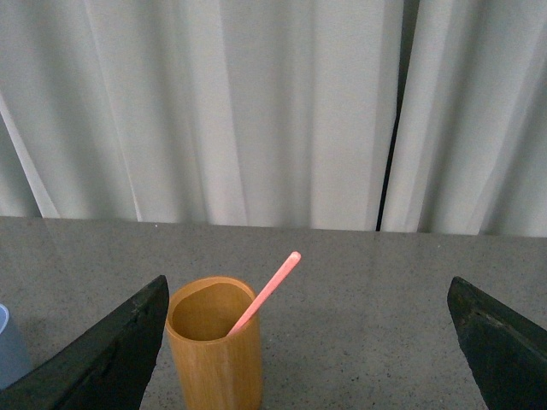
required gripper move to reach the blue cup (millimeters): left: 265 / down: 232 / forward: 136
